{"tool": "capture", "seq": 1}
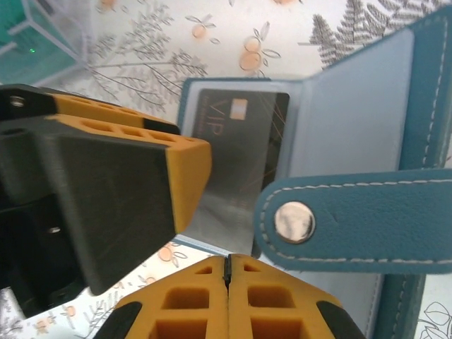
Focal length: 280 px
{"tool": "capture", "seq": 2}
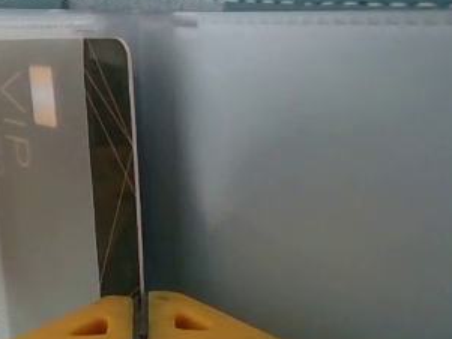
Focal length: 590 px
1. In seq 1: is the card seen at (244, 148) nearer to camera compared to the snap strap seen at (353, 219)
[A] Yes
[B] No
[B]
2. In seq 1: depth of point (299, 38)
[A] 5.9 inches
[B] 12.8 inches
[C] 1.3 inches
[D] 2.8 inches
[A]
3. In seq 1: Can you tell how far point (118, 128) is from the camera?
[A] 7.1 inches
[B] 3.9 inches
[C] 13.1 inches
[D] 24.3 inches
[B]
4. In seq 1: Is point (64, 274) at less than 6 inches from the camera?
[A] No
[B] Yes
[B]
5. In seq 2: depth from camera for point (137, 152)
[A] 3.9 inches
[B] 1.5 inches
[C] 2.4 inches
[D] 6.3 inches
[A]
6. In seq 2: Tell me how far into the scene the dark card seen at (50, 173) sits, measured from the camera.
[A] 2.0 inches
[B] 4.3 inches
[B]
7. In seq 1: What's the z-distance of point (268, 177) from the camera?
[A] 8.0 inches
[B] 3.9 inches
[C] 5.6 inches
[C]
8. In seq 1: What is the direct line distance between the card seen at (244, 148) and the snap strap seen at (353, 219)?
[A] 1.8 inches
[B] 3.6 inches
[B]
